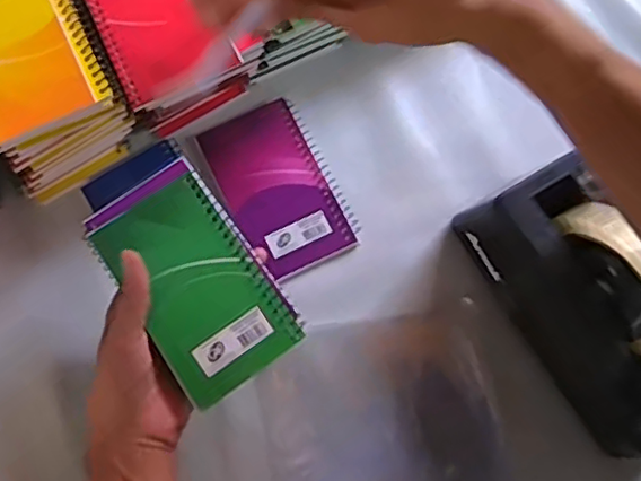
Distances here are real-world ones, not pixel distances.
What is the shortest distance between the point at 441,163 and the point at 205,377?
0.27m

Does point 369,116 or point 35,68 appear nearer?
point 35,68

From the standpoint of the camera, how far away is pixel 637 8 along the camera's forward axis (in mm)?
628

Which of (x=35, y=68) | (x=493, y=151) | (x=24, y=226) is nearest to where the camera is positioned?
(x=35, y=68)

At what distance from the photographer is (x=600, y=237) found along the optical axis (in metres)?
0.46

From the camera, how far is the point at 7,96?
396 mm

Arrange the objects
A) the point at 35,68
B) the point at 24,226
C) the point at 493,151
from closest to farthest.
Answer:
the point at 35,68 → the point at 24,226 → the point at 493,151

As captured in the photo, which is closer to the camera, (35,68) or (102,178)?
(35,68)

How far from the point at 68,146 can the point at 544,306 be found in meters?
0.35

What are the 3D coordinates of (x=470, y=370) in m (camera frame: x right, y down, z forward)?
(0.105, 0.095, 0.548)

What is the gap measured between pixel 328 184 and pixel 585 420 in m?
0.25

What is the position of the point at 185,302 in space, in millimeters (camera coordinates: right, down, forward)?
(-88, 37, 417)

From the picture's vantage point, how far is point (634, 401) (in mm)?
495

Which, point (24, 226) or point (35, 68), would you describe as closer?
point (35, 68)

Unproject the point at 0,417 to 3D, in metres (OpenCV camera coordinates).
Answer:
(-0.241, 0.132, 0.477)

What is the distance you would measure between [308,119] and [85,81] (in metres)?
0.20

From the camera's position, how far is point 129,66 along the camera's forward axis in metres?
0.43

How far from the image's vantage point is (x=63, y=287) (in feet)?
1.62

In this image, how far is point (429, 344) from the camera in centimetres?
54.7

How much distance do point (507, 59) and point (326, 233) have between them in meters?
0.25

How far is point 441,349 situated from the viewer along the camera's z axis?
0.55m

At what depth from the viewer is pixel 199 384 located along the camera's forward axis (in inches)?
16.06
